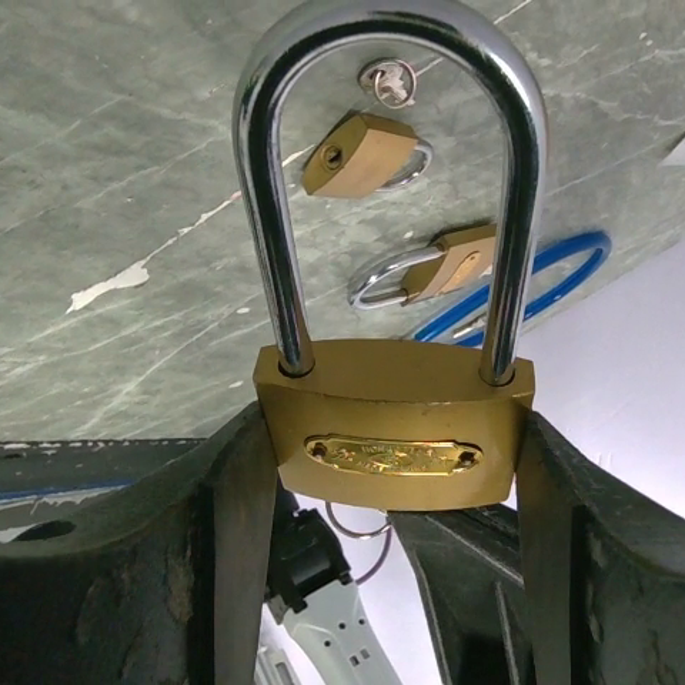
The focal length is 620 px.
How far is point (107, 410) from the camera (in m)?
0.338
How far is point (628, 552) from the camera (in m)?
0.066
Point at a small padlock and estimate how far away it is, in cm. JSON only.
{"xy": [445, 264], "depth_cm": 35.7}
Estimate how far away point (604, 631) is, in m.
0.071
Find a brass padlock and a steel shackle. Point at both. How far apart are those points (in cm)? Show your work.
Brass padlock: at (394, 421), depth ≈ 12.3 cm
Steel shackle: at (298, 32), depth ≈ 7.7 cm
Difference across the image ≈ 5.6 cm
Depth difference = 12.3 - 7.7 = 4.6 cm
Total distance = √(difference across the image² + depth difference²) = √(5.6² + 4.6²) = 7.2 cm
